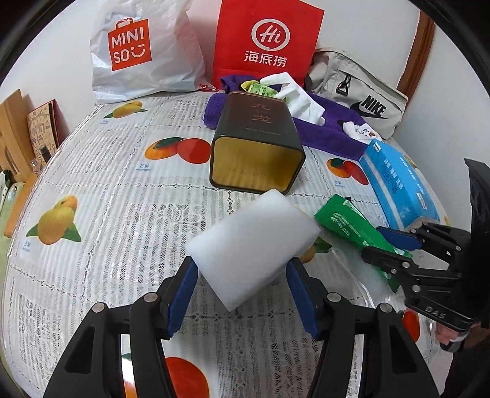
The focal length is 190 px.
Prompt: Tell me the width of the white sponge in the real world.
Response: 49 mm

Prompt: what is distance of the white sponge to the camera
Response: 111 mm

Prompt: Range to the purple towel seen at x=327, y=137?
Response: 253 mm

